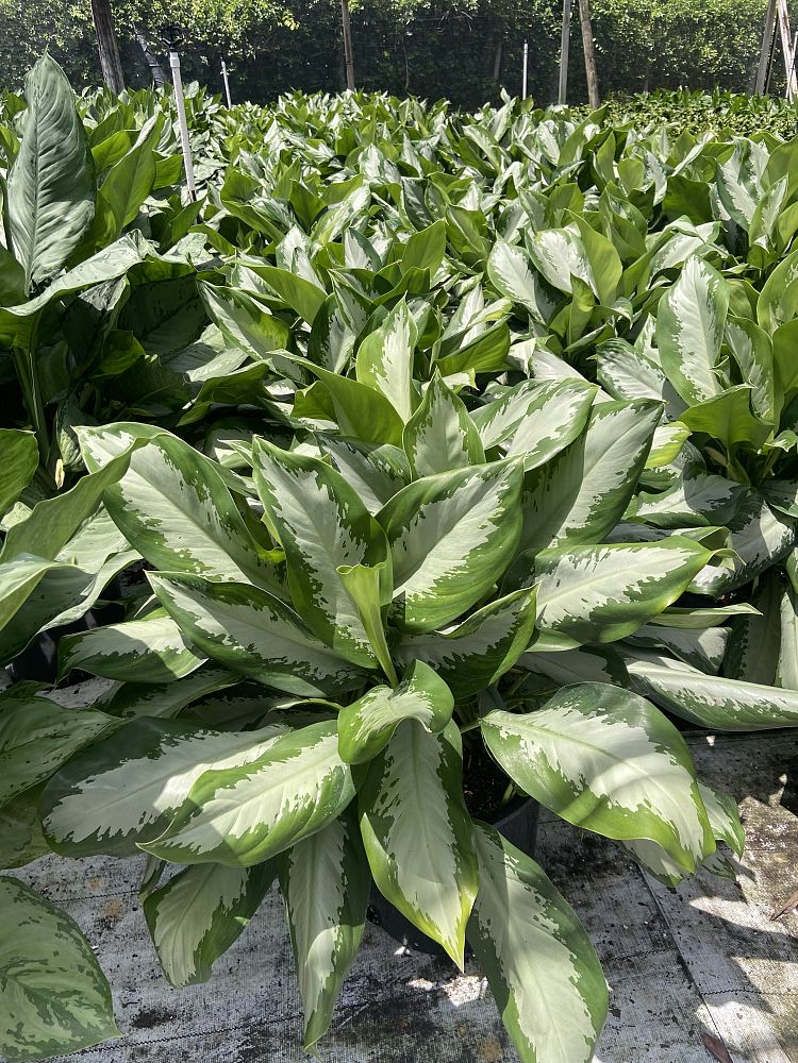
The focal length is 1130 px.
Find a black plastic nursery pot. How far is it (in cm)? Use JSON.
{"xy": [509, 827], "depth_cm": 125.6}
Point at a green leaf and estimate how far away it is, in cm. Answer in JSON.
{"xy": [421, 832], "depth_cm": 105.6}
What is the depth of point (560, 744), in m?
1.063
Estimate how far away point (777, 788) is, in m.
1.553
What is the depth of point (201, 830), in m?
0.994
